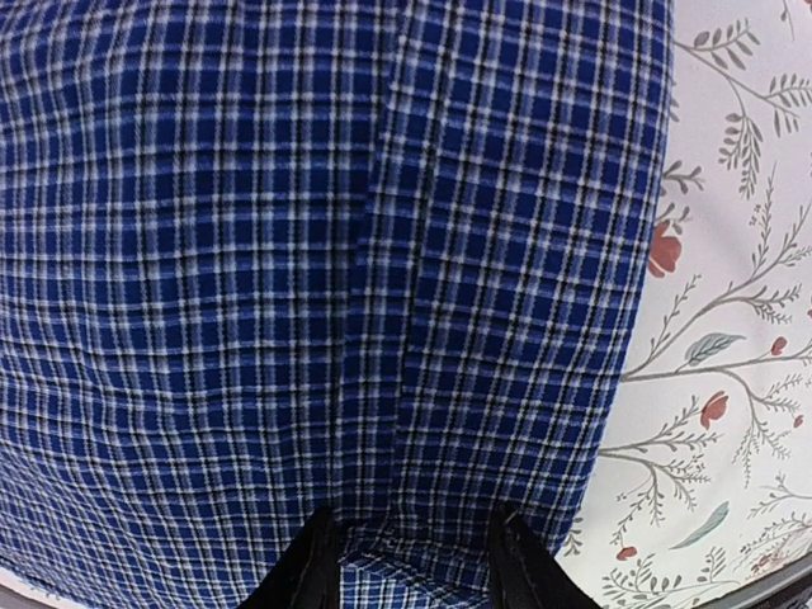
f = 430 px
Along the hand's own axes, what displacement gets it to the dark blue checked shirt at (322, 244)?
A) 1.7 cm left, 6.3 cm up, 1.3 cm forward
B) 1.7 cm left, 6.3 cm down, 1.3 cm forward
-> A
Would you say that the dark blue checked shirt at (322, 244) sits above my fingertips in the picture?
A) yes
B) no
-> A
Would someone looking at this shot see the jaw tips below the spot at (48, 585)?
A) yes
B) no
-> B
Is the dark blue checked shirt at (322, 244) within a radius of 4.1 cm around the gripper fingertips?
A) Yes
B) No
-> B
